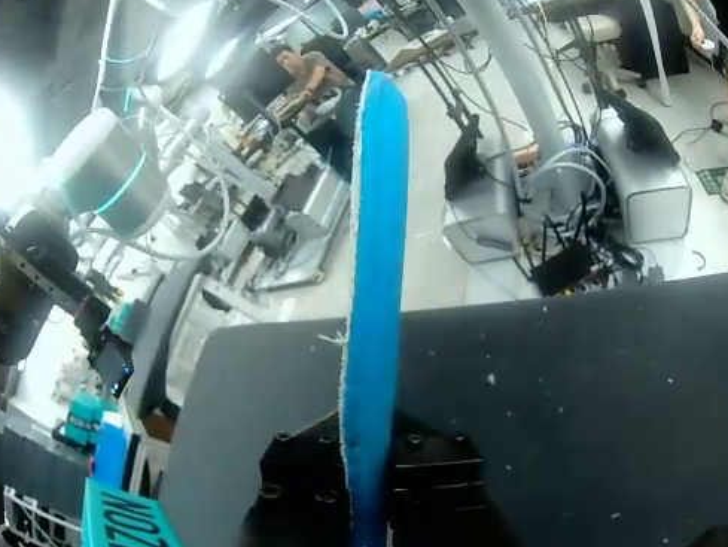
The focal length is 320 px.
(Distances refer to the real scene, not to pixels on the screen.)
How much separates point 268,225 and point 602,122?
2049 millimetres

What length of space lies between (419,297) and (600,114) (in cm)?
100.5

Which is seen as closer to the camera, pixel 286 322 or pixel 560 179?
pixel 286 322

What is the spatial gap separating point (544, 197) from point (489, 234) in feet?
0.686

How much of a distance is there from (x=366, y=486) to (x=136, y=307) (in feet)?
7.131

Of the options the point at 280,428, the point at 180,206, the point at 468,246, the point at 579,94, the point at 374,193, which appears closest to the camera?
the point at 374,193

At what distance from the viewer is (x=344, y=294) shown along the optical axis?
1623mm

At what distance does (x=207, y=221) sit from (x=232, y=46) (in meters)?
3.751

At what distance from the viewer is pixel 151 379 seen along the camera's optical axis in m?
0.889

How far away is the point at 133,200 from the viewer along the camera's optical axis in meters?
0.305

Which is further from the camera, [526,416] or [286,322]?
[286,322]

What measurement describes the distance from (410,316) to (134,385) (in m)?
1.347

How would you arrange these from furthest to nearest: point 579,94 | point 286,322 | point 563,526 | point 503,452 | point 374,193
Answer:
point 579,94
point 286,322
point 503,452
point 563,526
point 374,193

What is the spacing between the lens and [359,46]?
3031 mm

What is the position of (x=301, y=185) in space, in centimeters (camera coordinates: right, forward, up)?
(-38.7, 188.2, 54.8)

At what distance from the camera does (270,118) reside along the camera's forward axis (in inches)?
74.43

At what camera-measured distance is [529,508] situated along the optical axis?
0.119 metres

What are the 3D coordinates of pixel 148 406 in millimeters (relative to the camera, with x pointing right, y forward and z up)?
(-777, 855, -455)

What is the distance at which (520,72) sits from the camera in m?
0.575

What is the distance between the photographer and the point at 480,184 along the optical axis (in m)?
0.924

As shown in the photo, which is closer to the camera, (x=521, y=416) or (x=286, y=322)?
(x=521, y=416)

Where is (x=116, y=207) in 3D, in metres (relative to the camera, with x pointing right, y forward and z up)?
(-0.302, 0.292, 0.087)

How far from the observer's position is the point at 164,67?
3.502 metres
